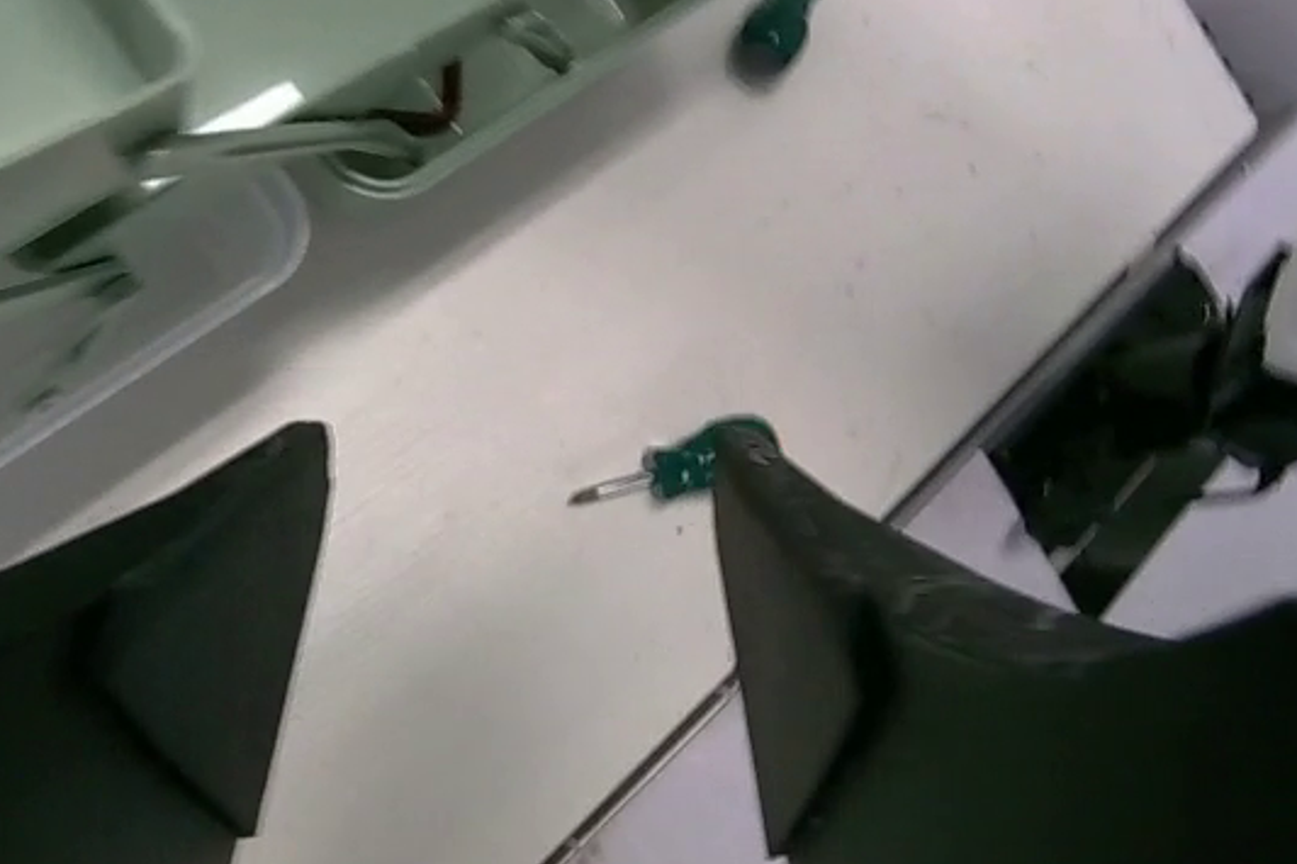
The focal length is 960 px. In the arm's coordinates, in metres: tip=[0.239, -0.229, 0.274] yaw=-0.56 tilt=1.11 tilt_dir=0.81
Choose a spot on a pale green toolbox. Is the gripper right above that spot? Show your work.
Pale green toolbox: at (30, 57)
Going straight down, the gripper lands at: (307, 492)
Offset right in the image ~ -0.083 m
Offset up in the image ~ 0.082 m
Image right, in the arm's axes = (cos(yaw), sin(yaw)) = (cos(-0.56), sin(-0.56)) = (0.847, -0.531)
Image up, in the arm's axes = (-sin(yaw), cos(yaw)) = (0.531, 0.847)
Move = offset right * image right + offset up * image up = -0.083 * (0.847, -0.531) + 0.082 * (0.531, 0.847) = (-0.027, 0.114) m
Goal = tip + move = (0.239, -0.229) + (-0.027, 0.114) = (0.212, -0.115) m
Distance to move = sqrt((-0.027)**2 + 0.114**2) = 0.117 m
Lined up (within 0.02 m)? 0.117 >= 0.02, so no
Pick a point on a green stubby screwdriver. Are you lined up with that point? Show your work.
Green stubby screwdriver: at (675, 470)
Going straight down, the gripper lands at: (307, 492)
Offset right in the image ~ 0.164 m
Offset up in the image ~ 0.011 m
Image right, in the arm's axes = (cos(yaw), sin(yaw)) = (cos(-0.56), sin(-0.56)) = (0.847, -0.531)
Image up, in the arm's axes = (-sin(yaw), cos(yaw)) = (0.531, 0.847)
Move = offset right * image right + offset up * image up = 0.164 * (0.847, -0.531) + 0.011 * (0.531, 0.847) = (0.145, -0.078) m
Goal = tip + move = (0.239, -0.229) + (0.145, -0.078) = (0.384, -0.307) m
Distance to move = sqrt(0.145**2 + (-0.078)**2) = 0.165 m
Lined up (within 0.02 m)? 0.165 >= 0.02, so no
